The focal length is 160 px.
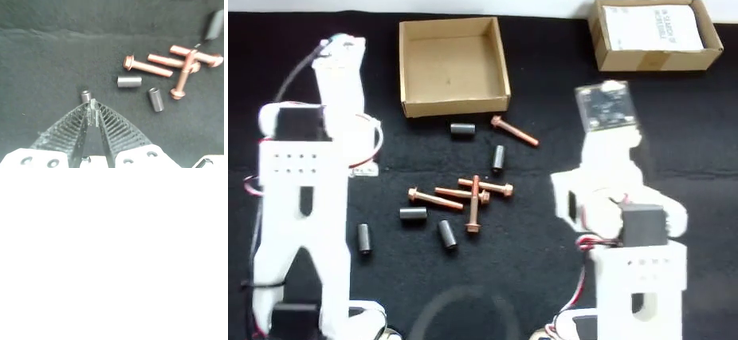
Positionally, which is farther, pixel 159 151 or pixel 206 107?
pixel 206 107

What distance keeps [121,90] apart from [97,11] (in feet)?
0.375

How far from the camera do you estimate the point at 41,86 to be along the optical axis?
0.766 ft

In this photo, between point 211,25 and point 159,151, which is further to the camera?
point 211,25

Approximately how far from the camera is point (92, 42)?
0.220 m

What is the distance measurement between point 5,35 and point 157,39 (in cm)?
20.8

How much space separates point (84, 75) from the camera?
0.231 meters

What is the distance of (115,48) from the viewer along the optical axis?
0.222 meters

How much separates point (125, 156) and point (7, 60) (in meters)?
0.221

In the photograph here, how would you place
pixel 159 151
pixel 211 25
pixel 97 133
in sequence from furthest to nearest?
pixel 97 133 → pixel 211 25 → pixel 159 151

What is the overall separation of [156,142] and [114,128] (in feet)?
0.633

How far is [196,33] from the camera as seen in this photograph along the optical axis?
219mm

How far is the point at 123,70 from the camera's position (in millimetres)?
230

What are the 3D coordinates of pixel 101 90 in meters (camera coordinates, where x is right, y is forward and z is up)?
(-0.010, 0.237, -0.013)

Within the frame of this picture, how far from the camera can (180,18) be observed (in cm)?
21.4

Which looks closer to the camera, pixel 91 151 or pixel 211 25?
pixel 211 25

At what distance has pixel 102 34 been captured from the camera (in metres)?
0.217

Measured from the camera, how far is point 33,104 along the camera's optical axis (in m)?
0.240

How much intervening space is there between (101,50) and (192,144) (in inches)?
8.39

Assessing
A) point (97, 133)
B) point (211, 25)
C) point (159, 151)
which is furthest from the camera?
point (97, 133)

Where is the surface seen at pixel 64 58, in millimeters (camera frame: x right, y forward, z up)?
(-62, 224, 33)

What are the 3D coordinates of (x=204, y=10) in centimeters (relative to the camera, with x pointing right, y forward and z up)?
(12.8, 21.2, 9.4)

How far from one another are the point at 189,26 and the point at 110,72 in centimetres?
12.4
